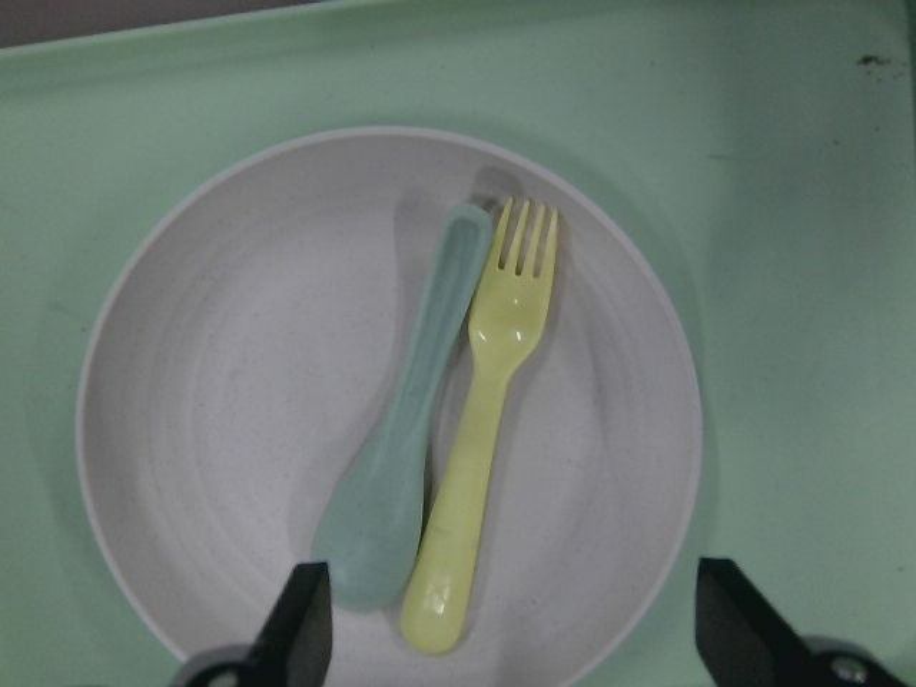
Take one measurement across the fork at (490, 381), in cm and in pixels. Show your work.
True size ~ 15.2 cm
Endpoints: (423, 652), (530, 225)
Size in pixels = sqrt((530 - 423)**2 + (652 - 225)**2) = 440 px
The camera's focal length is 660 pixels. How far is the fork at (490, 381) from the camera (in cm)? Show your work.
Depth = focal length * true size / size in pixels = 660 * 15.2 / 440 = 22.8 cm
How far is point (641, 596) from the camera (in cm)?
22.1
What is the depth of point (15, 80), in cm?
21.9
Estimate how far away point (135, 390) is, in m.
0.216
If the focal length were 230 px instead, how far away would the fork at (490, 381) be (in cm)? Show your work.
Depth = focal length * true size / size in pixels = 230 * 15.2 / 440 = 7.9 cm
